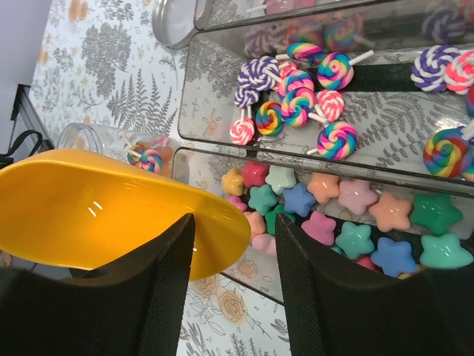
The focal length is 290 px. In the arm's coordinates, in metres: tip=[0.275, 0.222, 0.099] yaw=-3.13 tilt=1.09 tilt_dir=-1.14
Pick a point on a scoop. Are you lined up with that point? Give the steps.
Scoop: pixel (78, 208)
Spot straight below the gripper: (234, 218)
Gap right in the picture ≈ -0.067 m
Gap up in the picture ≈ 0.006 m
Picture right, in the arm's axes = (cos(yaw), sin(yaw)) = (cos(-3.13), sin(-3.13)) = (-1.000, -0.012)
Picture up, in the arm's axes = (-sin(yaw), cos(yaw)) = (0.012, -1.000)
Move = gap right × picture right + gap up × picture up = -0.067 × (-1.000, -0.012) + 0.006 × (0.012, -1.000) = (0.067, -0.005) m
New position = tip + move = (0.275, 0.222) + (0.067, -0.005) = (0.342, 0.217) m
Distance to move = √(0.067² + (-0.005)²) = 0.067 m
Lined up (within 0.02 m)? 0.067 ≥ 0.02, so no
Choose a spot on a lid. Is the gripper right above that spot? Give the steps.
Lid: pixel (175, 30)
Spot straight below the gripper: (234, 218)
Gap right in the picture ≈ -0.151 m
Gap up in the picture ≈ 0.200 m
Picture right, in the arm's axes = (cos(yaw), sin(yaw)) = (cos(-3.13), sin(-3.13)) = (-1.000, -0.012)
Picture up, in the arm's axes = (-sin(yaw), cos(yaw)) = (0.012, -1.000)
Move = gap right × picture right + gap up × picture up = -0.151 × (-1.000, -0.012) + 0.200 × (0.012, -1.000) = (0.153, -0.198) m
New position = tip + move = (0.275, 0.222) + (0.153, -0.198) = (0.428, 0.024) m
Distance to move = √(0.153² + (-0.198)²) = 0.250 m
Lined up (within 0.02 m)? 0.250 ≥ 0.02, so no
